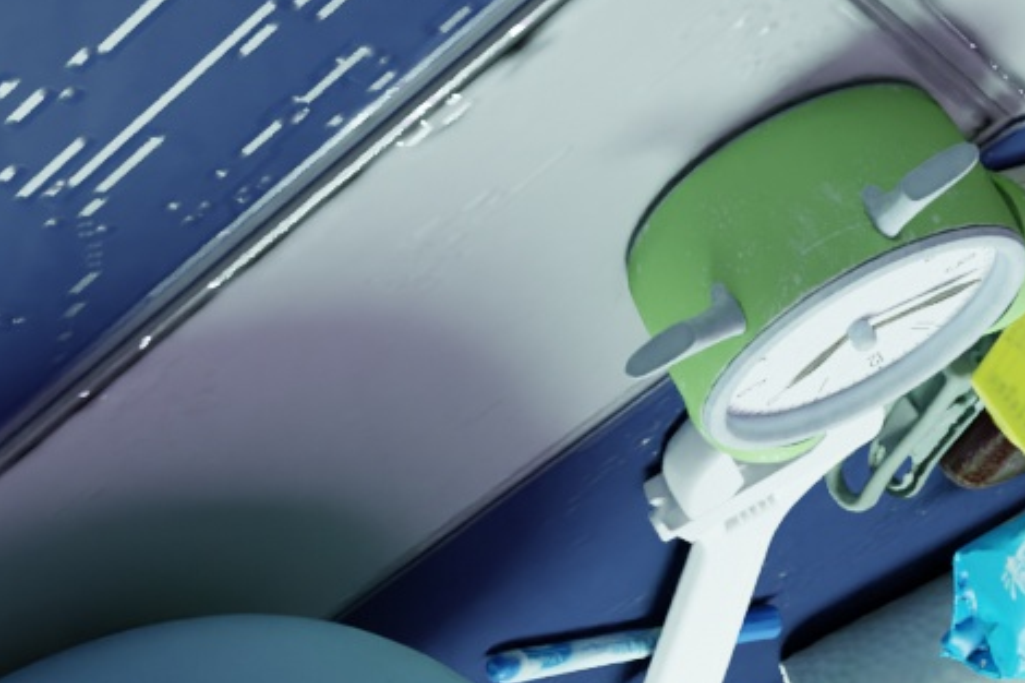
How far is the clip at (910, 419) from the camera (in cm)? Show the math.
Edges: (989, 345), (838, 505)
True span ≈ 6.5 cm
Apparent span = √((989 - 838)² + (505 - 345)²) = 220 px
Focal length ≈ 2000 px
Depth = focal length · true span / apparent span = 2000 · 6.5 / 220 = 59.1 cm
